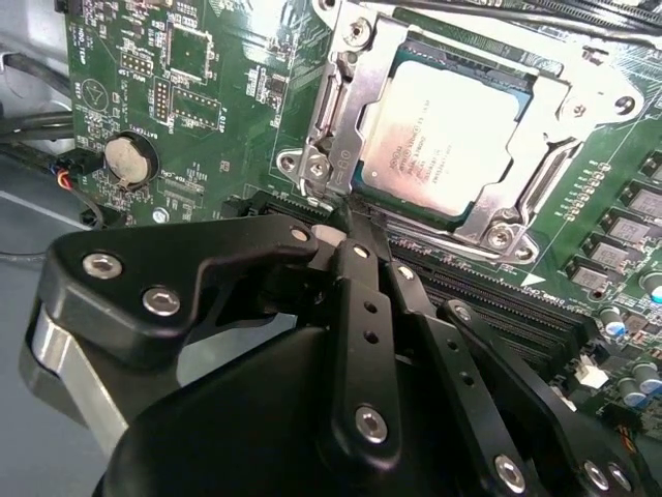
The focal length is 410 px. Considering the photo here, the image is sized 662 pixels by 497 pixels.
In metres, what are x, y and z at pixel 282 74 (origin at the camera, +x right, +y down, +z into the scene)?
(-0.016, -0.059, 0.141)

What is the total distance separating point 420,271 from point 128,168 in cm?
12.7

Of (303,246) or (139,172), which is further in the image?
(139,172)

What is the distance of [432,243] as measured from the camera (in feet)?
0.52

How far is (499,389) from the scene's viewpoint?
10.0 centimetres

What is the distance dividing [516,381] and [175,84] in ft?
0.49

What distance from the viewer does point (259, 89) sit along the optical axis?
146 mm

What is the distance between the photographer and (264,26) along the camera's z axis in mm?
134

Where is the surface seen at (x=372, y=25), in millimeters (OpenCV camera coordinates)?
(13, -66, 122)

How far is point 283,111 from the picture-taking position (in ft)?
0.48

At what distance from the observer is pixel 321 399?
6.9 centimetres

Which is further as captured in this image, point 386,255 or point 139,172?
point 139,172

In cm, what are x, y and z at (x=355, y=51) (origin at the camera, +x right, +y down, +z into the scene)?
(0.8, -6.0, 12.6)

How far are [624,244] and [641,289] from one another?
0.02 metres

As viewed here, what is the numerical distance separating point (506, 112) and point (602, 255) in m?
0.06

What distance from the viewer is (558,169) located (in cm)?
13.0

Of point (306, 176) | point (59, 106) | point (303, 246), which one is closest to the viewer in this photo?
point (303, 246)

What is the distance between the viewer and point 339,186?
14.9cm

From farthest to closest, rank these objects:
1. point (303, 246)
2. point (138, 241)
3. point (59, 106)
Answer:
point (59, 106), point (303, 246), point (138, 241)

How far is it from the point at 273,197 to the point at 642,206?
12.6cm

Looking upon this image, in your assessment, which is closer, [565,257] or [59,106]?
[565,257]

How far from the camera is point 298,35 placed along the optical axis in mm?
133

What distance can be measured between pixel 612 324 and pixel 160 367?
0.15 meters
